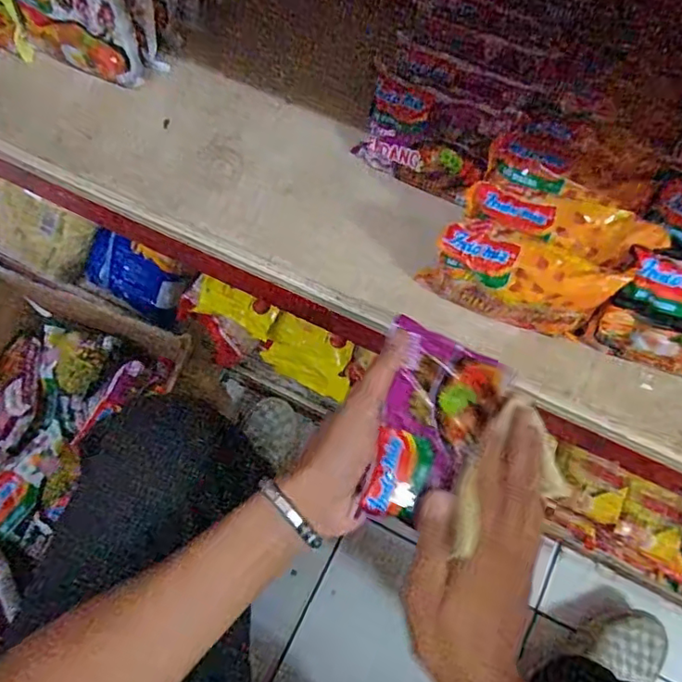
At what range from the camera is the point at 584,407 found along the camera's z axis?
1.521ft

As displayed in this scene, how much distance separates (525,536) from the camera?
38.8 cm

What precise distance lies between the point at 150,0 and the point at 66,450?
0.508 m

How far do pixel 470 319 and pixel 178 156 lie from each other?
331 millimetres

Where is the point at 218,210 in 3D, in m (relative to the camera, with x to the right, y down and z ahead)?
(-0.119, -0.126, 0.540)

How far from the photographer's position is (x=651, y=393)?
18.64 inches

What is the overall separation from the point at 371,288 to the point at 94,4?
384 mm

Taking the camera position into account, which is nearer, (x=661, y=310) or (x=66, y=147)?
(x=661, y=310)

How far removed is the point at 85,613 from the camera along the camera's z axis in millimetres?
328

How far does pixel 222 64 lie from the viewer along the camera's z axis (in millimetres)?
652

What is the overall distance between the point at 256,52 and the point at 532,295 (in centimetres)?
44.3

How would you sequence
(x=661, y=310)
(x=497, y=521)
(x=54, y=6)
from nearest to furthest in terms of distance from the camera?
(x=497, y=521) < (x=661, y=310) < (x=54, y=6)

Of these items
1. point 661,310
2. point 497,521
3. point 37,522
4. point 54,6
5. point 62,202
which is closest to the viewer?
point 497,521

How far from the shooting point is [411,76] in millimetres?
485

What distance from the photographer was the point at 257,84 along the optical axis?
2.147 feet

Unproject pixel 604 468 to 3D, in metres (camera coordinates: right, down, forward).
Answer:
(0.347, 0.167, 0.753)

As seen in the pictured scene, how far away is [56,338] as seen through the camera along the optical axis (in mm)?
708

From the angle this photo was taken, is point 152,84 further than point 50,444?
No

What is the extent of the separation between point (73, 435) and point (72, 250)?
0.386 m

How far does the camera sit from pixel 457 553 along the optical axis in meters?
0.350

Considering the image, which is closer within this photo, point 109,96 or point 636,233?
point 636,233

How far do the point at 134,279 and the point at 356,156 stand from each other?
0.502 metres

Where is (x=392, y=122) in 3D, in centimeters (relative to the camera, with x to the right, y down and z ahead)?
(4.6, -19.6, 50.5)
